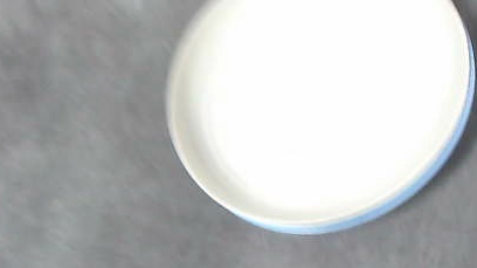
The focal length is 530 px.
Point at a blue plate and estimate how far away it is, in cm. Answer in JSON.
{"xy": [460, 124], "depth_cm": 31.1}
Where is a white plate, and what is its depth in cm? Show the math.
Position in the image: (317, 82)
Opposite edges: (190, 174), (451, 0)
Apparent span = √((451 - 190)² + (174 - 0)²) = 314 px
Real span ≈ 20.3 cm
Distance from the camera = focal length × real span / apparent span = 530 × 20.3 / 314 = 34.3 cm
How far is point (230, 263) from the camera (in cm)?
36.1
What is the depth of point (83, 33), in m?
0.484
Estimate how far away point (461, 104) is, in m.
0.311
